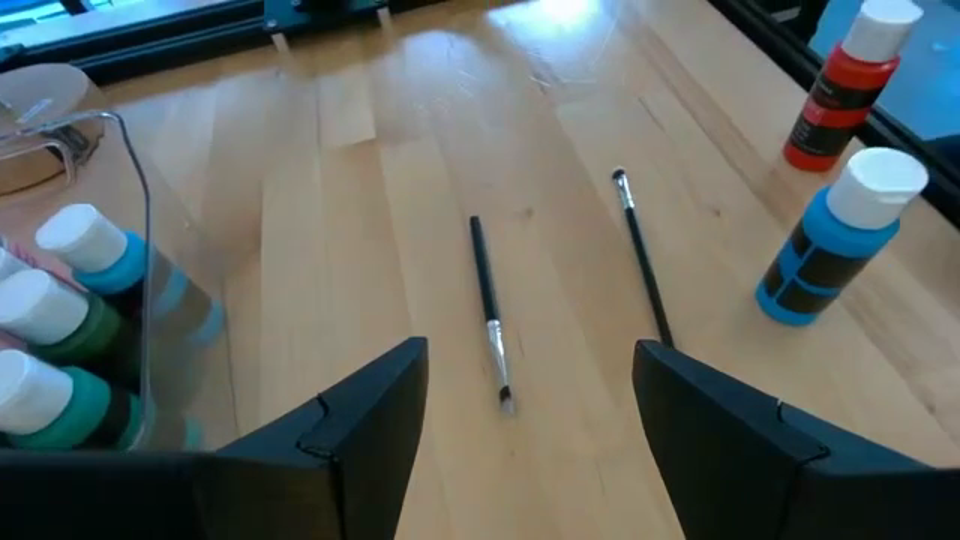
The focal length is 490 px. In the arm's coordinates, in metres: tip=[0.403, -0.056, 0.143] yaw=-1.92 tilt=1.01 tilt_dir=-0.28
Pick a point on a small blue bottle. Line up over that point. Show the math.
Small blue bottle: pixel (848, 225)
Where the gripper would land: (542, 506)
Error right in the image ≈ 0.138 m
Error up in the image ≈ 0.090 m
Image right, in the arm's axes = (cos(yaw), sin(yaw)) = (cos(-1.92), sin(-1.92)) = (-0.342, -0.940)
Image up, in the arm's axes = (-sin(yaw), cos(yaw)) = (0.940, -0.342)
Move = error right × image right + error up × image up = 0.138 × (-0.342, -0.940) + 0.090 × (0.940, -0.342) = (0.037, -0.161) m
Goal = tip + move = (0.403, -0.056) + (0.037, -0.161) = (0.440, -0.217) m
Length of the move = √(0.037² + (-0.161)²) = 0.165 m
Lined up before the move (within 0.02 m)? 0.165 ≥ 0.02, so no
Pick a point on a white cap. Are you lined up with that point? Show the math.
White cap: pixel (881, 180)
Where the gripper would land: (542, 506)
Error right in the image ≈ 0.140 m
Error up in the image ≈ 0.091 m
Image right, in the arm's axes = (cos(yaw), sin(yaw)) = (cos(-1.92), sin(-1.92)) = (-0.342, -0.940)
Image up, in the arm's axes = (-sin(yaw), cos(yaw)) = (0.940, -0.342)
Move = error right × image right + error up × image up = 0.140 × (-0.342, -0.940) + 0.091 × (0.940, -0.342) = (0.038, -0.163) m
Goal = tip + move = (0.403, -0.056) + (0.038, -0.163) = (0.441, -0.219) m
Length of the move = √(0.038² + (-0.163)²) = 0.167 m
Lined up (within 0.02 m)? 0.167 ≥ 0.02, so no
